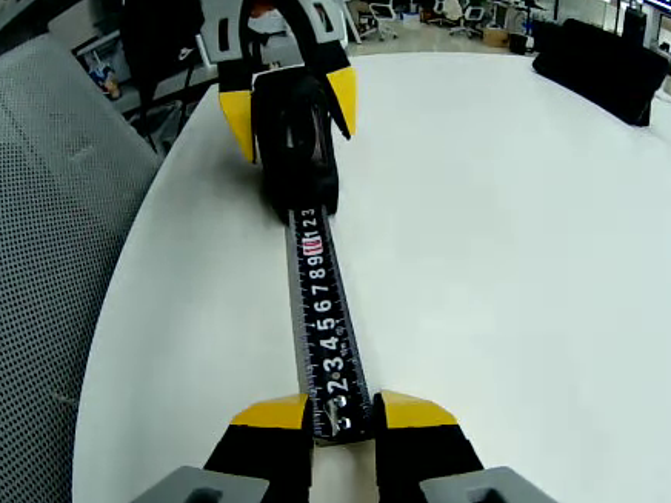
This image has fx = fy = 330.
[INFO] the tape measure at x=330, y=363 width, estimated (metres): 0.025
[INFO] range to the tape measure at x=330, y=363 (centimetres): 13.2
